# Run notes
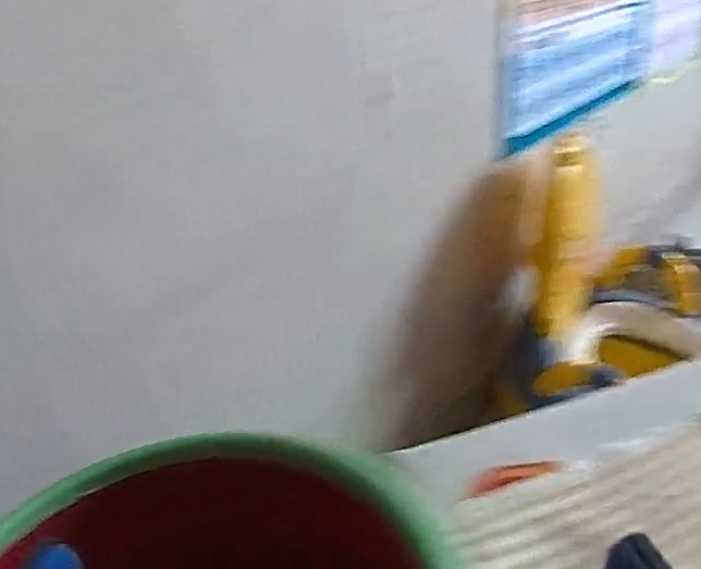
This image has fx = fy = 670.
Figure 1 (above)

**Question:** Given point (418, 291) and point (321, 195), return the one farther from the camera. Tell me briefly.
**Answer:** Point (418, 291) is the more distant one.

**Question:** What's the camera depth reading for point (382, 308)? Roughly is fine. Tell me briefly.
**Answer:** Approximately 662mm.

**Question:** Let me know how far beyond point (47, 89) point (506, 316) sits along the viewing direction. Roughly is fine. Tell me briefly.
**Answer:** I'd say 556mm.

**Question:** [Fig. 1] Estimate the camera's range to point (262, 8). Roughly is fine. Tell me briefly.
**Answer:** It's roughly 415mm from the lens.

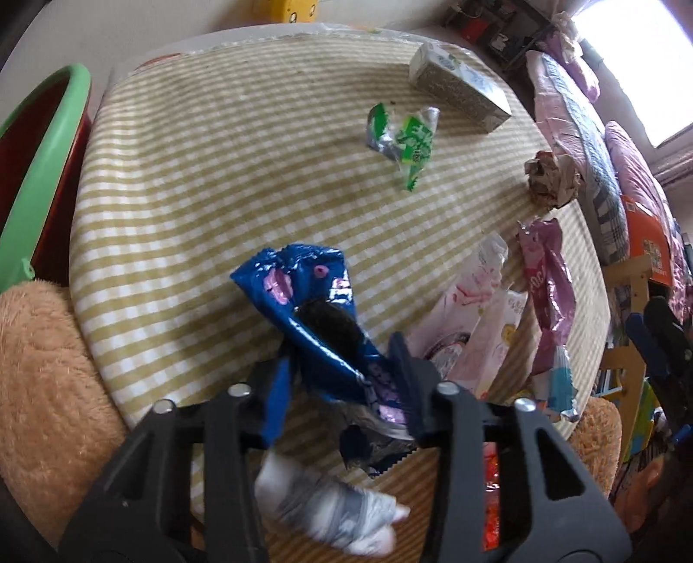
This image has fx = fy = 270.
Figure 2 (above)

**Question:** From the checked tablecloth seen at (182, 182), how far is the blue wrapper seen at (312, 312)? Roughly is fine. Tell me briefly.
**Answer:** Roughly 107mm in a straight line.

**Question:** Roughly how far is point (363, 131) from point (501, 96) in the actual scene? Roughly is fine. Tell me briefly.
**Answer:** Estimated: 187mm.

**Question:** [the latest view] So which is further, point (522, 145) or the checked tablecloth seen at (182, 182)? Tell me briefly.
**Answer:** Point (522, 145).

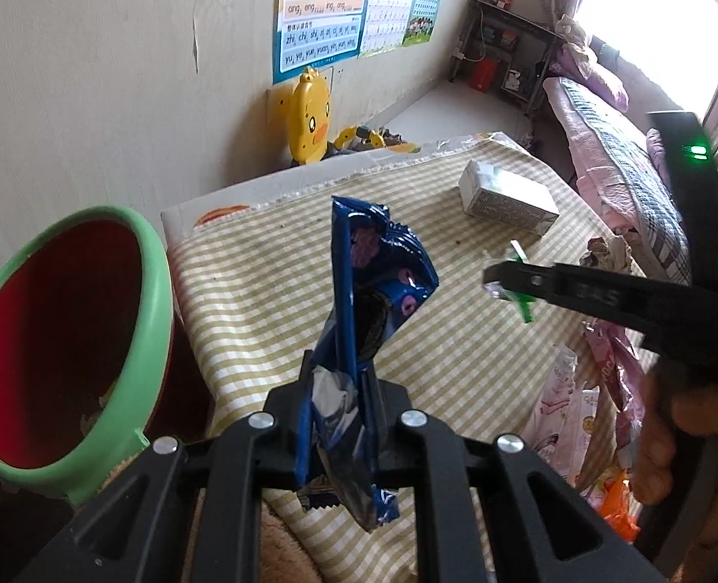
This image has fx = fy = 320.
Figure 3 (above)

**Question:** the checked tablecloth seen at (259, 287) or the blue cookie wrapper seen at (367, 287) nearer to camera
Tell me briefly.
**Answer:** The blue cookie wrapper is closer.

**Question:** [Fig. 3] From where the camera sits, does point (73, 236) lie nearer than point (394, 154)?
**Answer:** Yes.

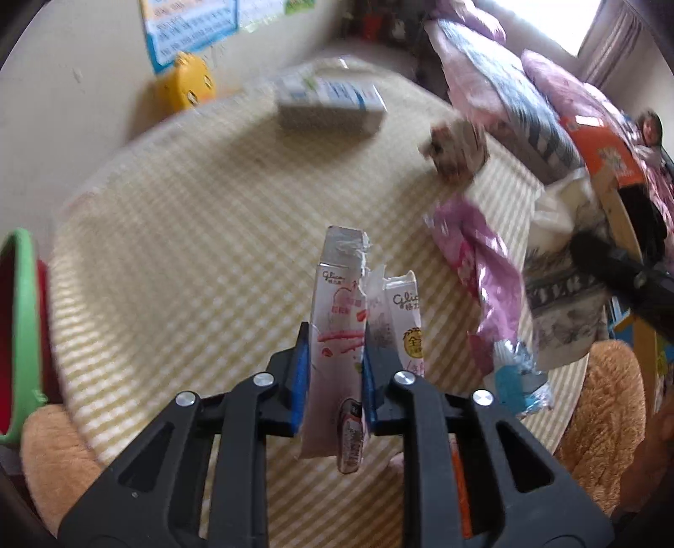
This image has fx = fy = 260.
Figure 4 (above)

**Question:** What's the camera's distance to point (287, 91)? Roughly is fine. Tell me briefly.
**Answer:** Roughly 211mm.

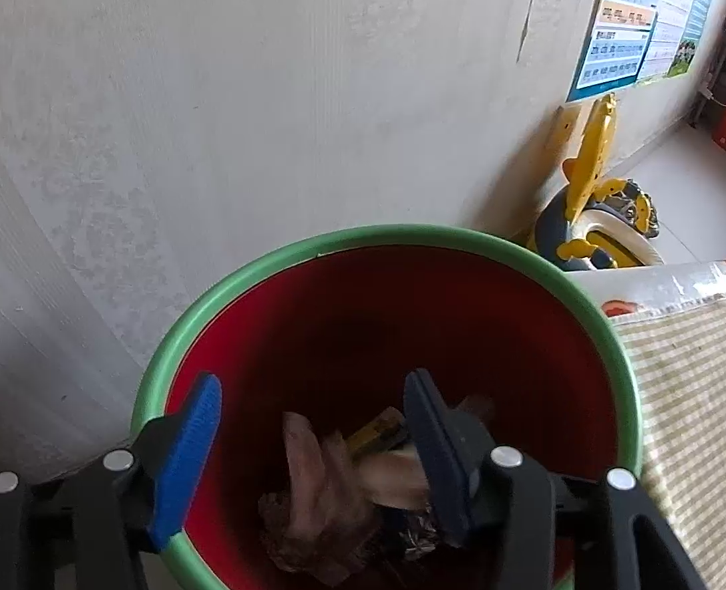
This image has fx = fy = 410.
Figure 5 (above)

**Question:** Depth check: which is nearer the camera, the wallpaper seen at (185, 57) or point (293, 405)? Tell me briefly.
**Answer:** Should be the wallpaper seen at (185, 57).

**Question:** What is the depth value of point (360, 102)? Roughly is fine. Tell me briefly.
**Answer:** I'd estimate 326mm.

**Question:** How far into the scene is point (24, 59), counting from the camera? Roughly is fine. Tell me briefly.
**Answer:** Around 138mm.

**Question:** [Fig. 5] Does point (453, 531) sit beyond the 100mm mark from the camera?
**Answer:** No.

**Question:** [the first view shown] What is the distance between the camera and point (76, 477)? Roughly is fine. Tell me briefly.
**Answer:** Depth: 311mm.

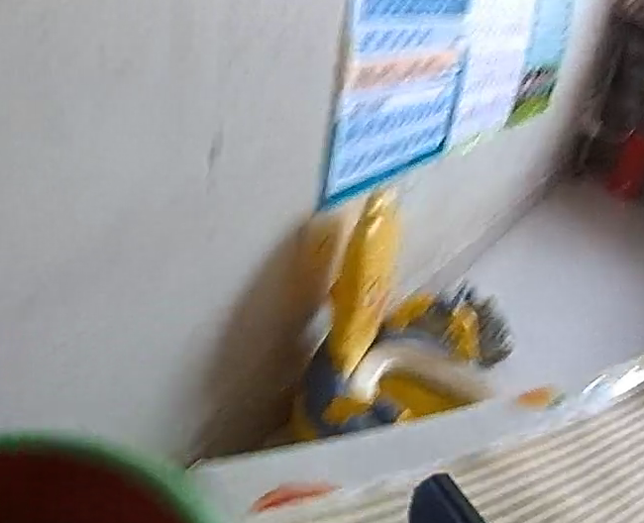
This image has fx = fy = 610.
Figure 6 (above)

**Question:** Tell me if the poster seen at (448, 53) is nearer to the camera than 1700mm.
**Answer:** Yes.

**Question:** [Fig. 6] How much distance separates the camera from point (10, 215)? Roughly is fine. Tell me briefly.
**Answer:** Its depth is about 395mm.

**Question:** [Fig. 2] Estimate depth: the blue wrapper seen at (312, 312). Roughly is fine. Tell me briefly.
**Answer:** It's roughly 102mm from the lens.

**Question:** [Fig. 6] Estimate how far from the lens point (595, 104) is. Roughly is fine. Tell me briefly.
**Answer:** Estimated at 2288mm.

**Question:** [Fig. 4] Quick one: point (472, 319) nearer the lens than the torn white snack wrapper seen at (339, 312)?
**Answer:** No.

